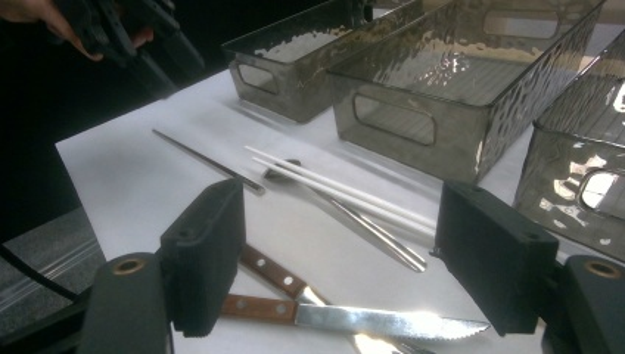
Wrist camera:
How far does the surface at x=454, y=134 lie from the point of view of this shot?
23.6 cm.
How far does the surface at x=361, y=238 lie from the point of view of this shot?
24.2 cm.
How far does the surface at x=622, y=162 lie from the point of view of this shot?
16.4 cm.
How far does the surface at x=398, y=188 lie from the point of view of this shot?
27.7 cm.
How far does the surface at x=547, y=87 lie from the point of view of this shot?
29.6 cm.
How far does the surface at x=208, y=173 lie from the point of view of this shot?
34.4 cm.
